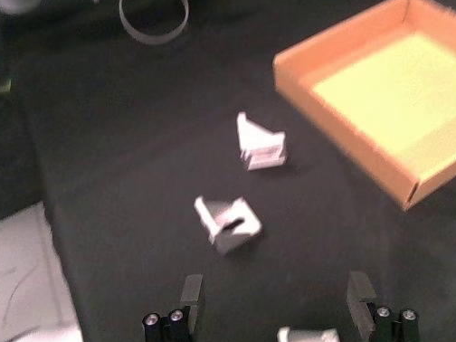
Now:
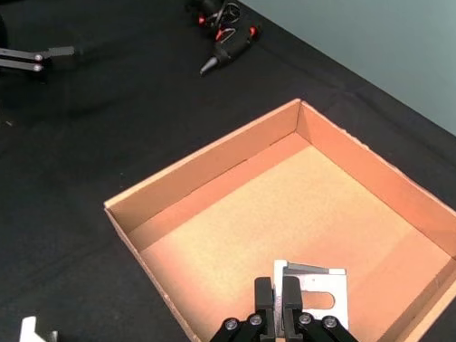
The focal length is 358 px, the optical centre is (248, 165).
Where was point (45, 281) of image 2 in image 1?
[237, 111]
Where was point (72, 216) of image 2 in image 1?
[245, 77]
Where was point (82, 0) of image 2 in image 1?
out of view
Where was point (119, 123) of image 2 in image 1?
[265, 23]
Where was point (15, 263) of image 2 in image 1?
[215, 102]
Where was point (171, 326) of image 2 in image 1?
[325, 133]
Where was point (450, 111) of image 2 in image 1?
out of view
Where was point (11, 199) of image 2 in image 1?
[201, 69]
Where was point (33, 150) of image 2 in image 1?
[208, 41]
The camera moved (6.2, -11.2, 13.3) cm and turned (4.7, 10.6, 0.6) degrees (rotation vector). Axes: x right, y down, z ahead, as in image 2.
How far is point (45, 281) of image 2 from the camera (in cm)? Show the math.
Match in image 1: (237, 111)
Lens distortion: small
Corrected for the turn = (237, 111) rotated by (-4.7, -10.6, -0.6) degrees = (169, 140)
Disparity in y = 140 − 281 = -141 px
Pixels from centre = 140 − 165 = -25 px
Depth = (focal length × move down − pixels from centre × move ahead) / disparity = (358 × (-11.2) − (-25) × 13.3) / (-141) = (-4009.6 − (-332.5)) / (-141) = -3677.1 / (-141) = 26.1 cm
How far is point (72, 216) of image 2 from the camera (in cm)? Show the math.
Match in image 1: (245, 77)
Lens distortion: small
Corrected for the turn = (245, 77) rotated by (-4.7, -10.6, -0.6) degrees = (178, 107)
Disparity in y = 107 − 216 = -109 px
Pixels from centre = 107 − 165 = -58 px
Depth = (focal length × move down − pixels from centre × move ahead) / disparity = (358 × (-11.2) − (-58) × 13.3) / (-109) = (-4009.6 − (-771.4)) / (-109) = -3238.2 / (-109) = 29.7 cm
